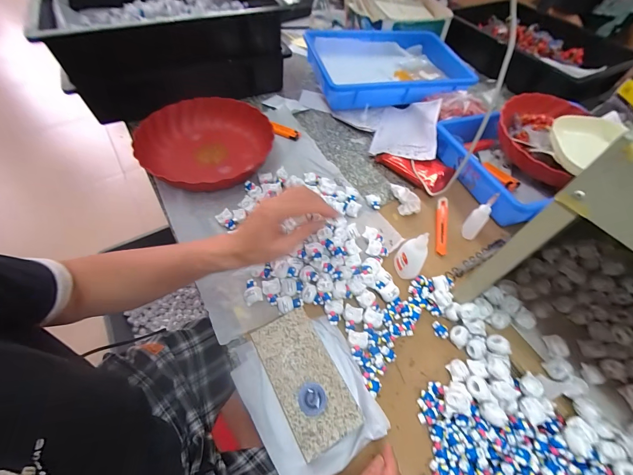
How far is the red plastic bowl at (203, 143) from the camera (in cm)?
54.8
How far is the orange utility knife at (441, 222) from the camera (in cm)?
49.0
